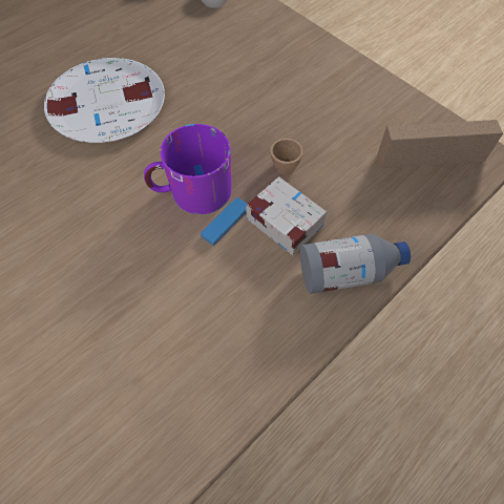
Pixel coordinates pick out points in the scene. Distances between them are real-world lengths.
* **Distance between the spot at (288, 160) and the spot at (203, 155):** 13.1 centimetres
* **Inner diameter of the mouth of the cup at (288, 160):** 4.2 centimetres
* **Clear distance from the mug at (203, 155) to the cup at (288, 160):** 6.4 centimetres
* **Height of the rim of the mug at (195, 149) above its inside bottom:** 8.1 centimetres
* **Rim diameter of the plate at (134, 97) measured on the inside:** 18.9 centimetres
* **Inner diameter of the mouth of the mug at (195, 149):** 8.8 centimetres
